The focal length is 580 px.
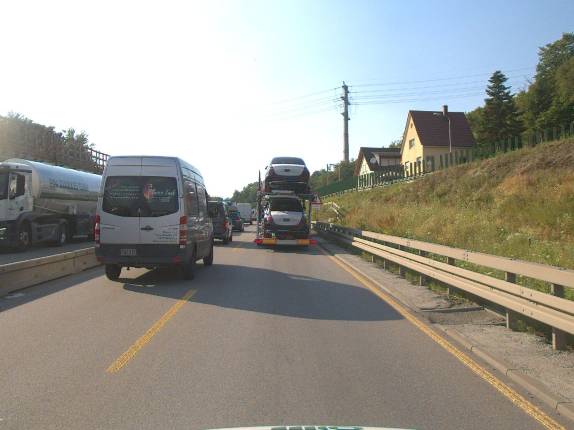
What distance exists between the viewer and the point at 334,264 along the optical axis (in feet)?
57.2

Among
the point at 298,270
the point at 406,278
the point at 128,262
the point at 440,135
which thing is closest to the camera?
the point at 128,262

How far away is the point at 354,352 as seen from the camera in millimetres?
6615

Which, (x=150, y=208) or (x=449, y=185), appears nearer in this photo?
(x=150, y=208)

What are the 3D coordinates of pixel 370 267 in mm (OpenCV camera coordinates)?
(2319, 1382, 16058)

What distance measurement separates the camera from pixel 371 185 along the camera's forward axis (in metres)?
59.1

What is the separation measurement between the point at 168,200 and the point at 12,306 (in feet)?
11.5

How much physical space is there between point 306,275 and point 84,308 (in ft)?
21.5

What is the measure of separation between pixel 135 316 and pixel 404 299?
4637 millimetres

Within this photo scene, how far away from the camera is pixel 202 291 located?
1125cm

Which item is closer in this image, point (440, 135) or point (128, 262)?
point (128, 262)

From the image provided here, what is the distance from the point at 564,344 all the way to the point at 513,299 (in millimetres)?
769

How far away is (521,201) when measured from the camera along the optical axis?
2672cm

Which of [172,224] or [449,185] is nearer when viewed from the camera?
[172,224]

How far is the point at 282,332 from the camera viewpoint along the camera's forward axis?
7529mm

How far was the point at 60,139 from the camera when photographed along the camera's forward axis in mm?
41043

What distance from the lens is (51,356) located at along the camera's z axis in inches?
243

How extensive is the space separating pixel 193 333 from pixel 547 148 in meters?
29.6

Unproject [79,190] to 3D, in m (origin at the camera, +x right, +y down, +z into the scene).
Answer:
(-9.47, -1.08, 26.35)

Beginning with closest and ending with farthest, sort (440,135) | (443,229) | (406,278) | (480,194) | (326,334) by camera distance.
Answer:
(326,334) < (406,278) < (443,229) < (480,194) < (440,135)

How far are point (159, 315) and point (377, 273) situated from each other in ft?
23.6

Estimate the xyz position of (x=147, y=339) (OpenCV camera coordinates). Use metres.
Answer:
(-1.68, 1.43, 6.98)

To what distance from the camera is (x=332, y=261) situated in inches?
731
